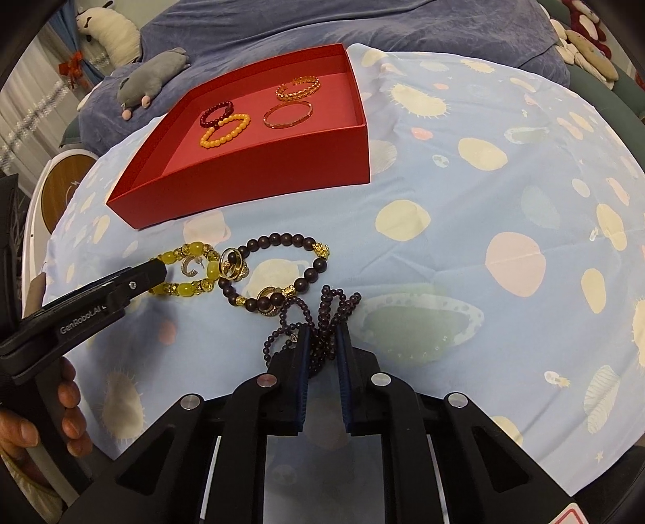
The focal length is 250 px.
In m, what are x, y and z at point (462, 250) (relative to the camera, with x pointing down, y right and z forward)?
(-0.013, 0.082, 0.132)

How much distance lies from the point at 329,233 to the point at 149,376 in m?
0.167

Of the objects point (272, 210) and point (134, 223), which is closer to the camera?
point (272, 210)

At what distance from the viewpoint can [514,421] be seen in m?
0.085

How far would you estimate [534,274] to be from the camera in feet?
0.377

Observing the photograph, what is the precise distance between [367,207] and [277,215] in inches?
2.44

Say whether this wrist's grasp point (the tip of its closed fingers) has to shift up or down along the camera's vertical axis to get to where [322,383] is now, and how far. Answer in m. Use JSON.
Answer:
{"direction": "down", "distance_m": 0.020}

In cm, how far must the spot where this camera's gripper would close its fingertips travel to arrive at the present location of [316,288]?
3.0

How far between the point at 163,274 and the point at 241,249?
0.212 ft

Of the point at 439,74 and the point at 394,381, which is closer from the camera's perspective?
the point at 394,381

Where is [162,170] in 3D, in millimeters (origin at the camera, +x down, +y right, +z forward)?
(-124, -199, 243)

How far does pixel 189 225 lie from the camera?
7.33 inches

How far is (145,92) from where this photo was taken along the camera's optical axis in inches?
25.36

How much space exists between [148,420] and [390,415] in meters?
0.173

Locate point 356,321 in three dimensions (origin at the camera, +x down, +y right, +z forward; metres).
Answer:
(0.026, 0.017, 0.129)

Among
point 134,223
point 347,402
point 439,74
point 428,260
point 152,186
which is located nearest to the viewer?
point 347,402

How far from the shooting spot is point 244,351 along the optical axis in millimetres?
135

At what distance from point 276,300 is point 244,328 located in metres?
0.027

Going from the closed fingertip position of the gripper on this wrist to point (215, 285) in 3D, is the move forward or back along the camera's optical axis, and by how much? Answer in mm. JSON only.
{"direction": "forward", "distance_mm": 29}

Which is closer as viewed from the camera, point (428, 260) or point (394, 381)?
point (394, 381)

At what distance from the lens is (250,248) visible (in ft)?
0.527

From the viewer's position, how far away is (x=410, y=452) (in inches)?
1.84

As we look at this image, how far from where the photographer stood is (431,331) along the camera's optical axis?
11.8cm

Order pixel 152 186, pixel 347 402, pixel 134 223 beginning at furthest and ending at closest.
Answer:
pixel 134 223, pixel 152 186, pixel 347 402

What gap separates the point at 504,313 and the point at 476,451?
94 mm

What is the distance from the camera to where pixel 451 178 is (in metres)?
0.156

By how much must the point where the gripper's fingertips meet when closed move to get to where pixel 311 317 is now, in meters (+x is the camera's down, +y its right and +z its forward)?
(-0.011, -0.008, 0.006)
